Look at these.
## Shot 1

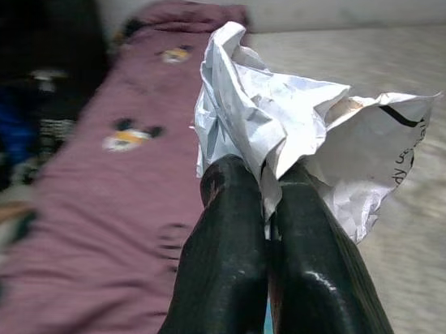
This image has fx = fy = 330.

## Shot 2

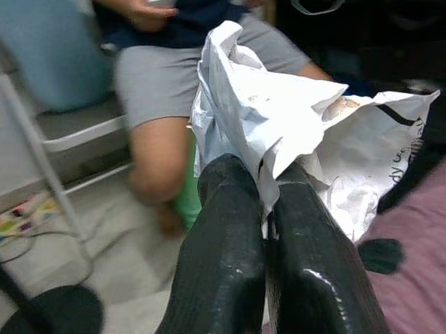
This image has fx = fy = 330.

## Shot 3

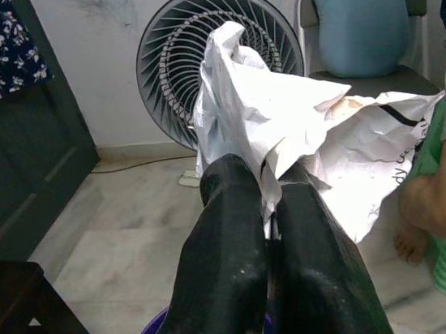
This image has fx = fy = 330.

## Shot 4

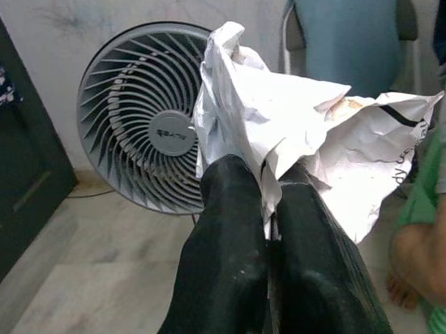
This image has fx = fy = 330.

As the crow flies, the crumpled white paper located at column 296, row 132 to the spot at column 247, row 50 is 44 mm.
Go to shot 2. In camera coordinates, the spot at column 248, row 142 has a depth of 74 mm.
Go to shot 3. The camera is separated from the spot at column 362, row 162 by 100 mm.
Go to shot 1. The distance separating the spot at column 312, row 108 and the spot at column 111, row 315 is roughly 399 mm.
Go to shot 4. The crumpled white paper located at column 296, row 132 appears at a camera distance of 76 mm.
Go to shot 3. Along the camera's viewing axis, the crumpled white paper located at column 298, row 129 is 76 mm out.
